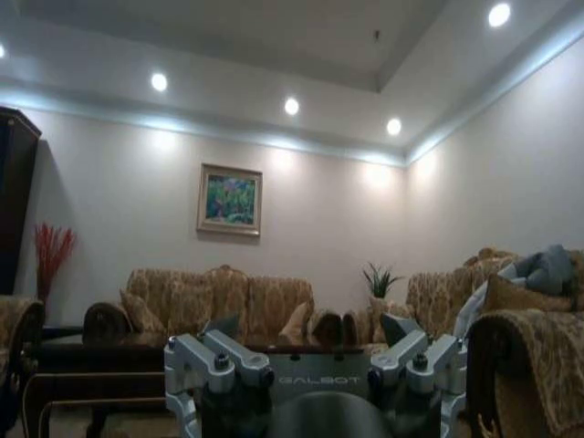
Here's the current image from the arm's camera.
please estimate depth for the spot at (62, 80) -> 3.28 m or so.
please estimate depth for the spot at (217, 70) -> 3.11 m or so.
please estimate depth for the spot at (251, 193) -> 3.77 m or so.
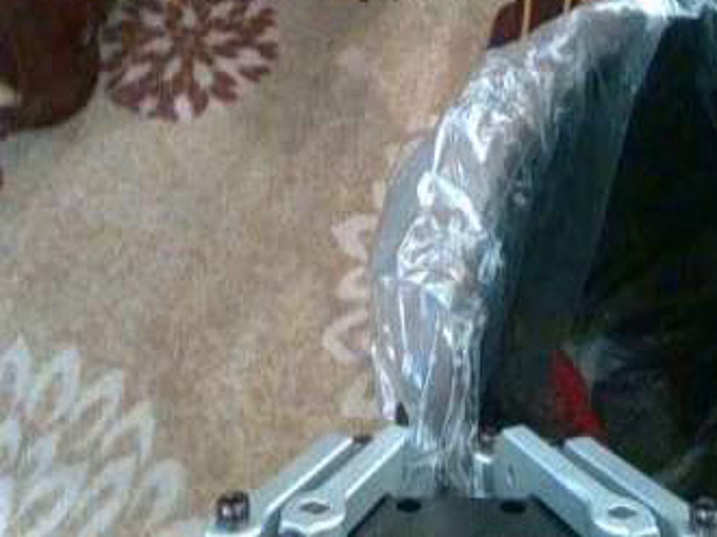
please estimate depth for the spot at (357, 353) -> 0.62 m or so.
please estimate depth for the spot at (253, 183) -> 0.72 m or so.
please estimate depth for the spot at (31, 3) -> 0.67 m or so.
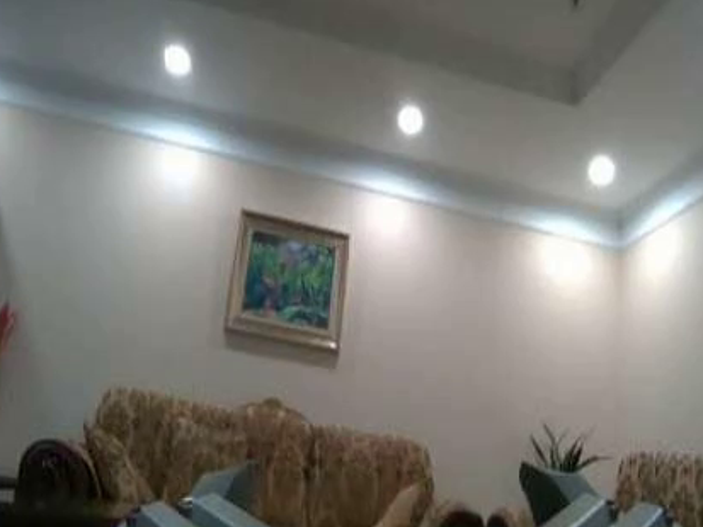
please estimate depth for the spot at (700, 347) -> 3.28 m or so.
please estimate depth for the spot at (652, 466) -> 2.46 m or so.
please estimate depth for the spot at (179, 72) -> 3.60 m or so.
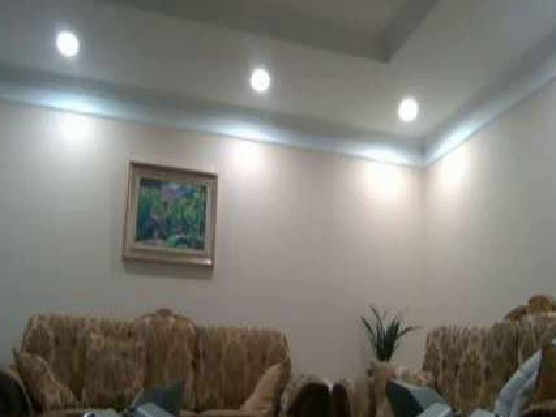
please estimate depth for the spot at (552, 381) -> 1.49 m or so.
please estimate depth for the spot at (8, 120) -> 3.41 m or so.
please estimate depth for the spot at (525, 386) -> 1.62 m or so.
